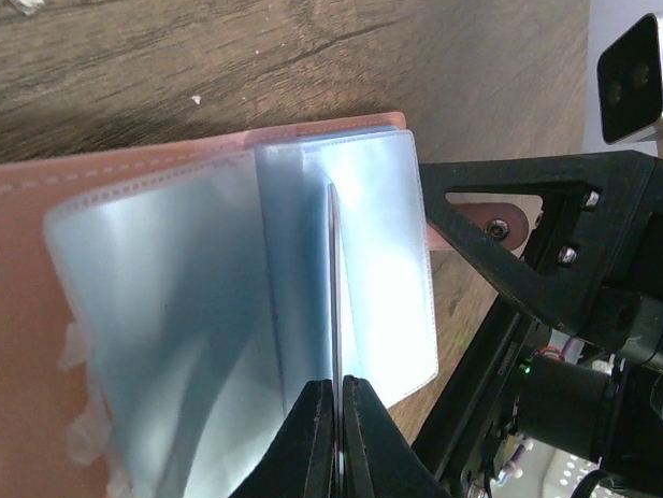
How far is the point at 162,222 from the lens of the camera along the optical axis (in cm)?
9.2

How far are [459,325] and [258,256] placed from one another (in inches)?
6.72

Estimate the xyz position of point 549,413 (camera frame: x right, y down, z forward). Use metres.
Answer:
(0.152, 0.115, 0.289)

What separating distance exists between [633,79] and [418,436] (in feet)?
0.650

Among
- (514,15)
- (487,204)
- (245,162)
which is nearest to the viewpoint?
(245,162)

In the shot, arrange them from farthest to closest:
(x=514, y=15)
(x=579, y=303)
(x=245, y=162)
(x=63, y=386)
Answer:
(x=514, y=15), (x=579, y=303), (x=245, y=162), (x=63, y=386)

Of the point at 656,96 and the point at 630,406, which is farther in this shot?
the point at 630,406

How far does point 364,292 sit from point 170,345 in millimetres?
65

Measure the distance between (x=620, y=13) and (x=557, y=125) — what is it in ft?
0.536

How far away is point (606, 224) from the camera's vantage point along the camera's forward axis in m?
0.140

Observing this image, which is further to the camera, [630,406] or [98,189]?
[630,406]

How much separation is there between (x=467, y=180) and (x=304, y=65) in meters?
0.075

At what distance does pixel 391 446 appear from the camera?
0.202 feet

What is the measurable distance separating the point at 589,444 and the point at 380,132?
0.262 metres

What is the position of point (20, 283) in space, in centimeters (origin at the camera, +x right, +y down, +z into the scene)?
(-5.6, 0.6, 7.6)

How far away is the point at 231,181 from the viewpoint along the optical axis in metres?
0.105

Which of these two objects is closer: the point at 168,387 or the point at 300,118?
the point at 168,387

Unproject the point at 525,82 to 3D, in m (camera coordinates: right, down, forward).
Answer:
(0.127, -0.109, 0.272)

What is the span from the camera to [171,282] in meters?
0.095

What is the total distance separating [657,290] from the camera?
130mm

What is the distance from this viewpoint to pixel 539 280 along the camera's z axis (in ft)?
0.482

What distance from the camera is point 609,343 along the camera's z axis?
127mm

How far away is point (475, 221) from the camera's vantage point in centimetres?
17.2
